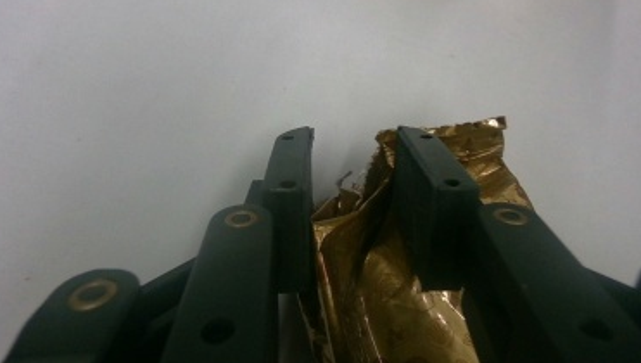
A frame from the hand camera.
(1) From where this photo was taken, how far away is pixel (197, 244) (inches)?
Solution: Its depth is about 4.1 in.
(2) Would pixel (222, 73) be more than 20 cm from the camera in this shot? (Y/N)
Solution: N.
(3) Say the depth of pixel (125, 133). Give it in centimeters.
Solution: Roughly 10.8 cm.
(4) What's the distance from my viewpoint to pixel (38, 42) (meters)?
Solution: 0.109 m from the camera.
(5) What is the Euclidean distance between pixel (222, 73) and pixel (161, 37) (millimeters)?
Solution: Straight line: 22 mm.
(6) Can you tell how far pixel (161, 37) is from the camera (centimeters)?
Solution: Close to 11.7 cm.
